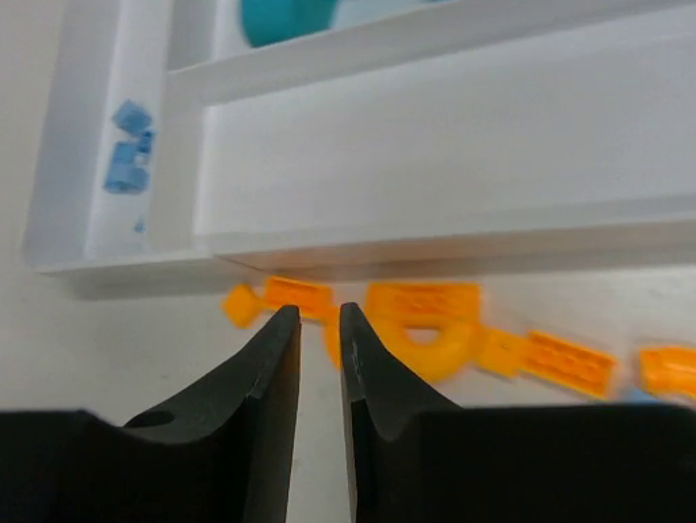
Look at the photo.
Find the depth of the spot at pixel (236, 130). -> About 11.5 inches.
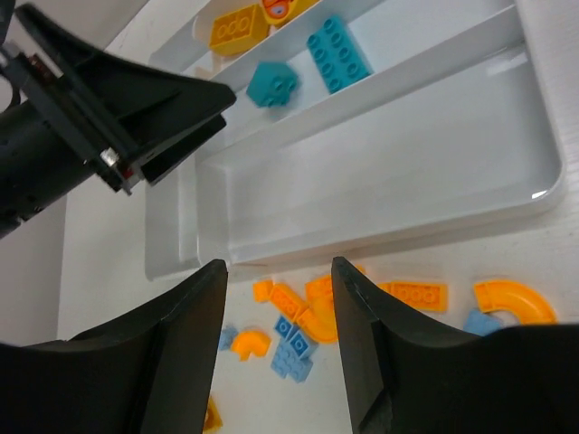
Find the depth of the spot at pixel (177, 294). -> About 4.0 inches.
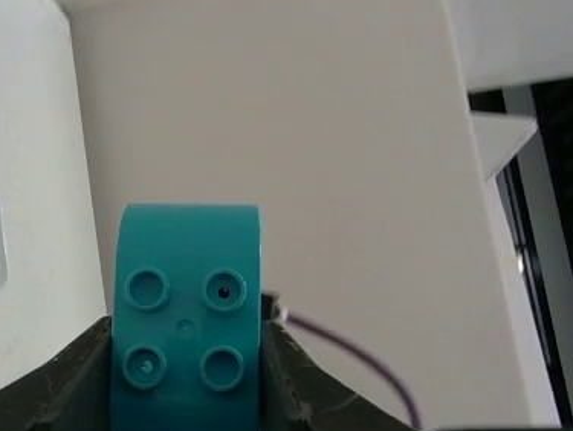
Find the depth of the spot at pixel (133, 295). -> About 4.9 inches.
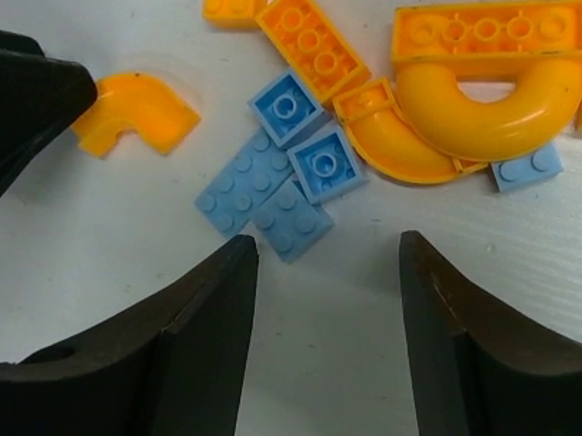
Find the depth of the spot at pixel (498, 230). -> About 5.7 inches.
